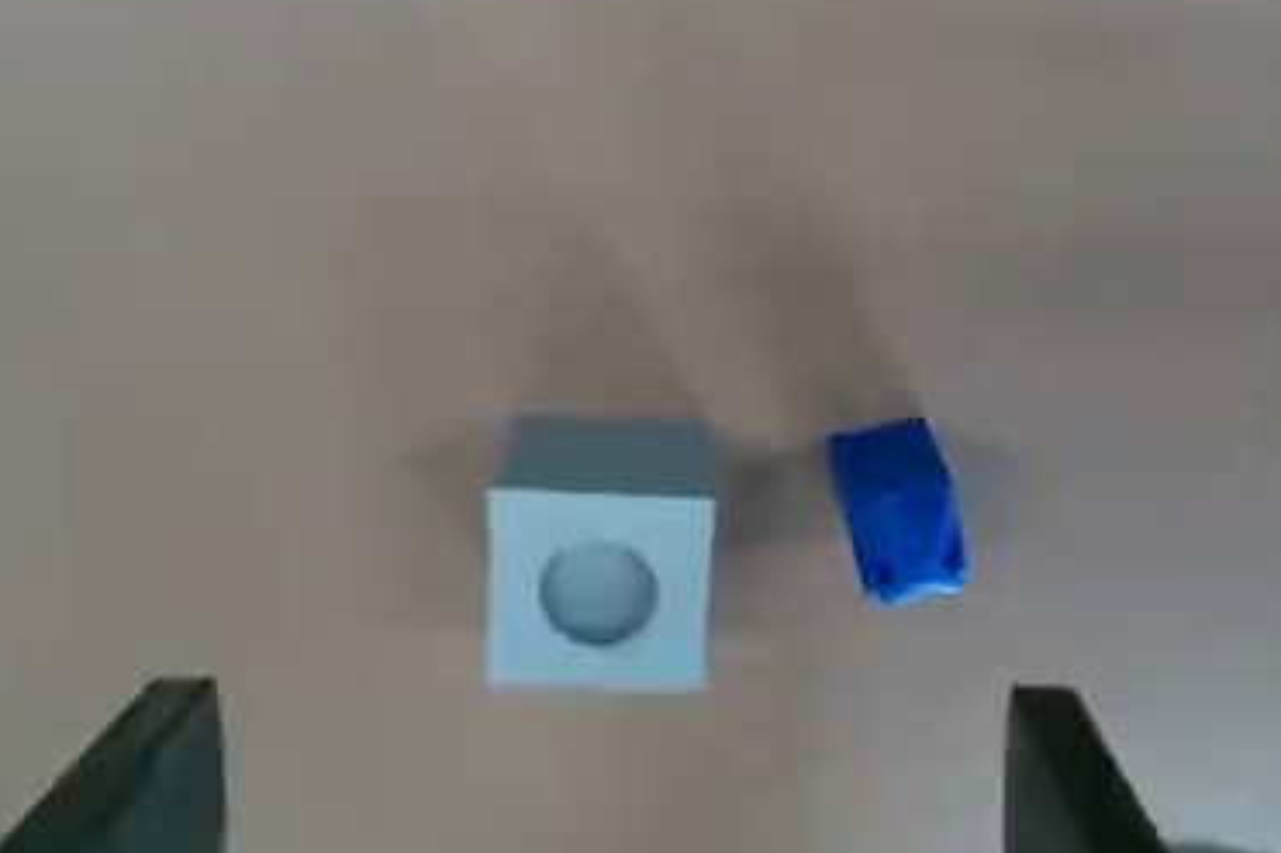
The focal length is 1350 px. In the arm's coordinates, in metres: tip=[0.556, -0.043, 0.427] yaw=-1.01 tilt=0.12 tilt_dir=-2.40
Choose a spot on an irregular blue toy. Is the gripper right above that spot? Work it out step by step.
Irregular blue toy: pixel (889, 474)
Spot straight below the gripper: (668, 148)
Error right in the picture ≈ 0.093 m
Error up in the picture ≈ -0.135 m
Picture right, in the arm's axes = (cos(yaw), sin(yaw)) = (cos(-1.01), sin(-1.01)) = (0.532, -0.847)
Picture up, in the arm's axes = (-sin(yaw), cos(yaw)) = (0.847, 0.532)
Move = error right × picture right + error up × picture up = 0.093 × (0.532, -0.847) + (-0.135) × (0.847, 0.532) = (-0.065, -0.151) m
New position = tip + move = (0.556, -0.043) + (-0.065, -0.151) = (0.491, -0.194) m
Length of the move = √((-0.065)² + (-0.151)²) = 0.164 m
Lined up (within 0.02 m)? 0.164 ≥ 0.02, so no
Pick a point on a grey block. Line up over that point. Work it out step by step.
Grey block: pixel (599, 502)
Spot straight below the gripper: (668, 148)
Error right in the picture ≈ -0.028 m
Error up in the picture ≈ -0.131 m
Picture right, in the arm's axes = (cos(yaw), sin(yaw)) = (cos(-1.01), sin(-1.01)) = (0.532, -0.847)
Picture up, in the arm's axes = (-sin(yaw), cos(yaw)) = (0.847, 0.532)
Move = error right × picture right + error up × picture up = -0.028 × (0.532, -0.847) + (-0.131) × (0.847, 0.532) = (-0.126, -0.046) m
New position = tip + move = (0.556, -0.043) + (-0.126, -0.046) = (0.430, -0.089) m
Length of the move = √((-0.126)² + (-0.046)²) = 0.134 m
Lined up already (within 0.02 m)? 0.134 ≥ 0.02, so no
